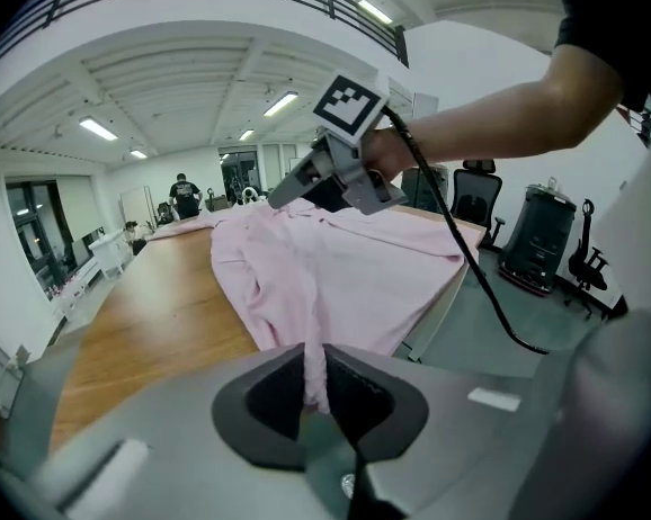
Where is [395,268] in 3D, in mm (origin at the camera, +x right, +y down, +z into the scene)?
(102, 12, 239)

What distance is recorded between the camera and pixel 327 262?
0.243 metres

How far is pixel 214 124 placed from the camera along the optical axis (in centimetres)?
318.0

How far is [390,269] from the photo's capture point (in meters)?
0.235

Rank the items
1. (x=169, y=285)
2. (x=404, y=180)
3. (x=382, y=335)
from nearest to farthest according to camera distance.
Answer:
(x=382, y=335)
(x=169, y=285)
(x=404, y=180)

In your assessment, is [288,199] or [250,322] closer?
[250,322]

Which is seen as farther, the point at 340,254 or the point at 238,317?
the point at 340,254

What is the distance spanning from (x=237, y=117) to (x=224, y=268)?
16.870ft

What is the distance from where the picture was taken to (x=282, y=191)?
21.2 cm

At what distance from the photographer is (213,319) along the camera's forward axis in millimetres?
159

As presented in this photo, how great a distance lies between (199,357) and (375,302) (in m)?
0.180

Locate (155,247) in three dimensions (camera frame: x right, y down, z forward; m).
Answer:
(-0.509, -0.041, 0.373)

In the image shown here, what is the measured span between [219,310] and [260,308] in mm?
63

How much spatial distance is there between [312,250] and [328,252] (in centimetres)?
2.7

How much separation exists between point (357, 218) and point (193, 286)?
0.413 meters

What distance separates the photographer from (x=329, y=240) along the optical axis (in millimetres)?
326

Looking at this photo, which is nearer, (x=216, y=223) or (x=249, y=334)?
(x=249, y=334)

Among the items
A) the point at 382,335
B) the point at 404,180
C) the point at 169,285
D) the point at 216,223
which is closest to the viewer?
the point at 382,335

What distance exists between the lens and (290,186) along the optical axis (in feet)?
0.678

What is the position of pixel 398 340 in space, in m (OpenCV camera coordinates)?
(0.067, 0.073, 0.142)

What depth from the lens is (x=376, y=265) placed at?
24.5cm

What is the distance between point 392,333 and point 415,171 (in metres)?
2.391

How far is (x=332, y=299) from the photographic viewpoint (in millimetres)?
174
